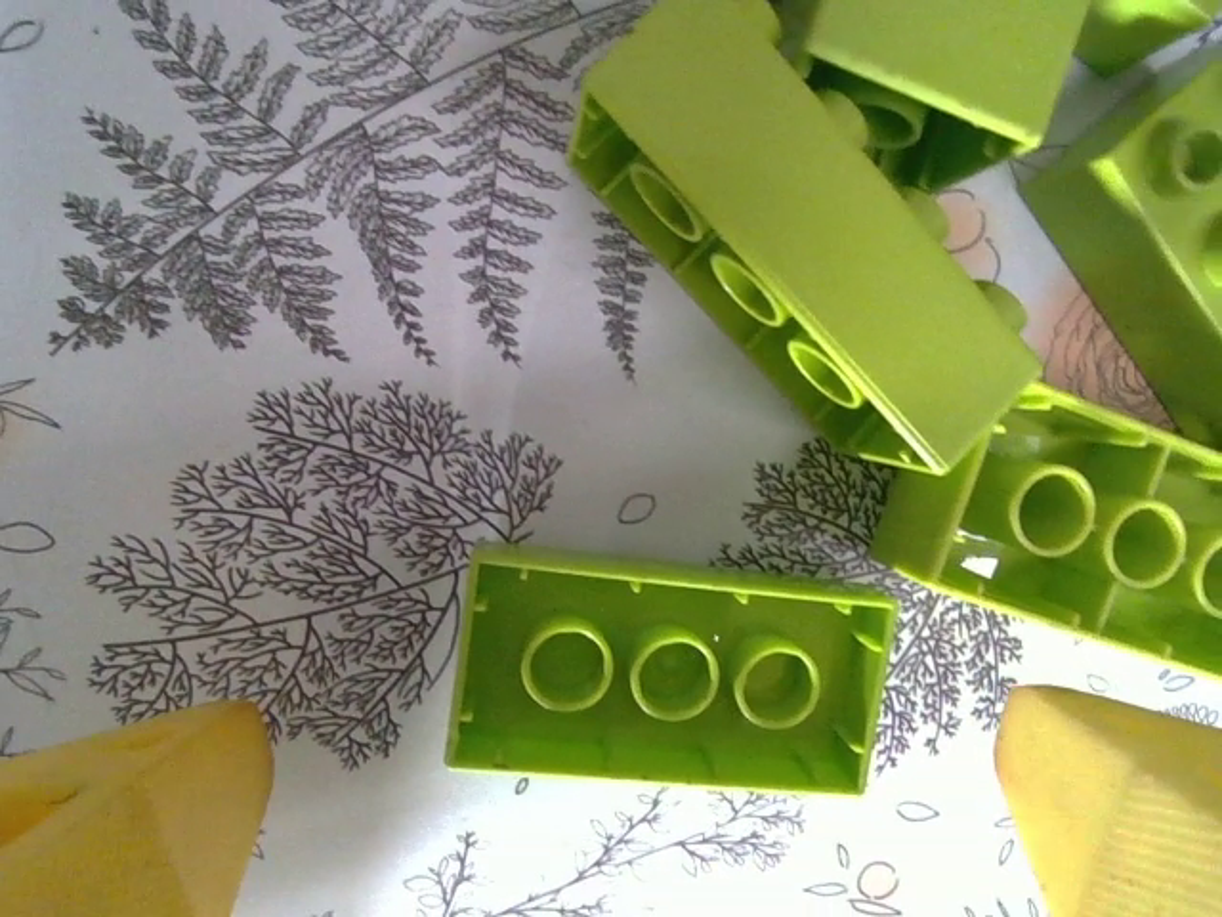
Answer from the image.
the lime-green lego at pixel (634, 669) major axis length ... 0.065 m
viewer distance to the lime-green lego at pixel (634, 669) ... 0.111 m
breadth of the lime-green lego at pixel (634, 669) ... 0.033 m
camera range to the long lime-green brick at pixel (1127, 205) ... 0.106 m
